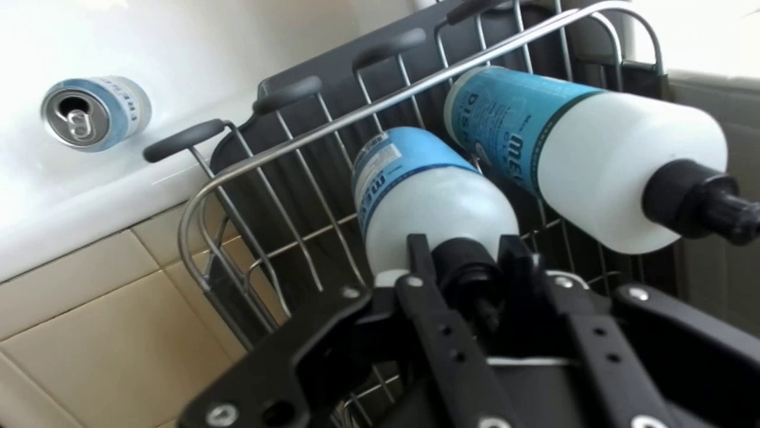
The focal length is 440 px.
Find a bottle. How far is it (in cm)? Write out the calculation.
Position in the image: (579, 140)
Edges: (587, 232), (617, 93)
Apparent span = sqrt((617 - 587)^2 + (232 - 93)^2) = 142 px
Physical span ≈ 6.4 cm
Depth = focal length * physical span / apparent span = 440 * 6.4 / 142 = 19.8 cm
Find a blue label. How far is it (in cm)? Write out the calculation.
Position in the image: (510, 104)
Edges: (487, 163), (539, 76)
Apparent span = sqrt((539 - 487)^2 + (163 - 76)^2) = 101 px
Physical span ≈ 5.6 cm
Depth = focal length * physical span / apparent span = 440 * 5.6 / 101 = 24.4 cm
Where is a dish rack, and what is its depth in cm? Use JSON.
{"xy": [373, 85], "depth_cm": 31.2}
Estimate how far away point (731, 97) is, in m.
0.240
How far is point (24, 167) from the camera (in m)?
0.473
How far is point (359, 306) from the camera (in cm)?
11.4
